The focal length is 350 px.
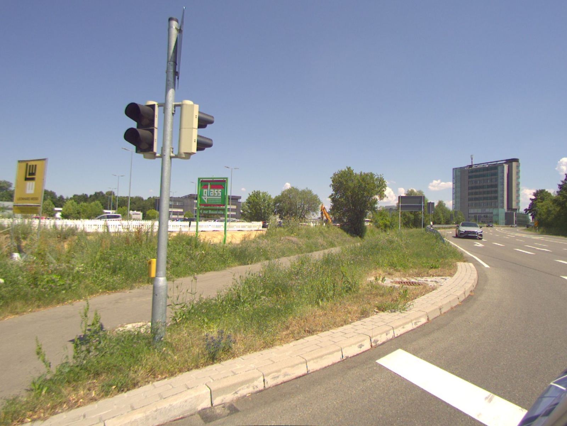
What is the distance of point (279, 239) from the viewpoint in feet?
67.6

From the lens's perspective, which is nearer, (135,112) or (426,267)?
(135,112)

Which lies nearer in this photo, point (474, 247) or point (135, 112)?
point (135, 112)

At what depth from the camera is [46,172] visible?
9379 millimetres

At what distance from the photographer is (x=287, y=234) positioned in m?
24.3

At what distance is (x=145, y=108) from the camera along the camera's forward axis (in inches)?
153

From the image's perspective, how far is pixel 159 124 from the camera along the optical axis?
408 centimetres

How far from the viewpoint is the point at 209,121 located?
403 cm

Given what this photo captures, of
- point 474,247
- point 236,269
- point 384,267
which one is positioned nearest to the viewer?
point 384,267

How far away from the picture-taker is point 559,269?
34.7ft

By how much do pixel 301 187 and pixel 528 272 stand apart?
6809 cm

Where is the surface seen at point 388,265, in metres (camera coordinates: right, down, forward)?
(2.92, 1.39, 9.86)

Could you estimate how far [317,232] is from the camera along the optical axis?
1195 inches

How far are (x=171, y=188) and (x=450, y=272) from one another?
738 centimetres

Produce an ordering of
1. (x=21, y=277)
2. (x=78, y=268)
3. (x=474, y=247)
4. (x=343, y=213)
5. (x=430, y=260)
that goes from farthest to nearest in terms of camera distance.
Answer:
(x=343, y=213) → (x=474, y=247) → (x=430, y=260) → (x=78, y=268) → (x=21, y=277)

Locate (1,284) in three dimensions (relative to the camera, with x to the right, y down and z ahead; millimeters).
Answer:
(-5215, 1269, 6469)

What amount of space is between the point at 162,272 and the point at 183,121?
22.7ft

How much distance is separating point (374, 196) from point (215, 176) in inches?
1150

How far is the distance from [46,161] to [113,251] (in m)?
3.01

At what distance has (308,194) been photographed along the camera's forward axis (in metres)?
76.0

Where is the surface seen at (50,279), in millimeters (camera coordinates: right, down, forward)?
(-4729, 1295, 7099)

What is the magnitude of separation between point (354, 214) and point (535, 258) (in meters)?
26.2

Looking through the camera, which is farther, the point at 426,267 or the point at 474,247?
the point at 474,247
